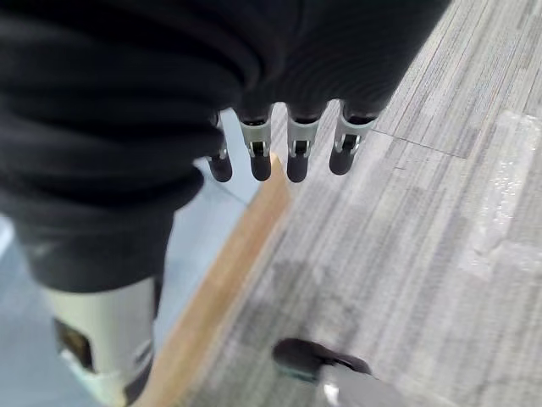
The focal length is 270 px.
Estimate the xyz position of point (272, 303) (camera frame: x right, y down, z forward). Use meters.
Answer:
(0.031, 0.185, 0.565)

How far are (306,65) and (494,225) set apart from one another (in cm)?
63.9

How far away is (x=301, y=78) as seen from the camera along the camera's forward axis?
83mm

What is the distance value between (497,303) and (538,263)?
11.1cm

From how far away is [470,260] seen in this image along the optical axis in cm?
51.7

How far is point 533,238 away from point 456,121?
0.29 metres

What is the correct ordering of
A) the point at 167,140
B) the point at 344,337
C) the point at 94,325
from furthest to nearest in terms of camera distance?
the point at 344,337 → the point at 94,325 → the point at 167,140

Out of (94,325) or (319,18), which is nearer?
(319,18)

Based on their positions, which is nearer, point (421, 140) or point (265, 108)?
point (265, 108)

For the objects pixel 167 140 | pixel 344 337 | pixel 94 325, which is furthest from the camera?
pixel 344 337

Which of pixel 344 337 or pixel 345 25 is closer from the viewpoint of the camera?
pixel 345 25

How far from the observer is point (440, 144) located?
0.60 meters

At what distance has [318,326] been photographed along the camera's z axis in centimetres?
53.6

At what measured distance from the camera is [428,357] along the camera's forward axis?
0.49m

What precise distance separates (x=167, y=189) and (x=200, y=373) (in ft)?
1.98

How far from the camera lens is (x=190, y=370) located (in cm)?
55.7

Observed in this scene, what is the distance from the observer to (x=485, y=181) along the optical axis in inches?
21.77

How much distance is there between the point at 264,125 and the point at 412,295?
1.683 feet

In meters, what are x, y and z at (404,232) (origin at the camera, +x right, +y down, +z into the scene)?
(0.304, 0.035, 0.554)

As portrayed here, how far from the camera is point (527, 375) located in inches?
17.89

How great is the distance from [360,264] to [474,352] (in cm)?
24.2

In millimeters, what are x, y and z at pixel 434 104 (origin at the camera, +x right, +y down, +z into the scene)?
(420, -263, 634)

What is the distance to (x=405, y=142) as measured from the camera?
2.031ft
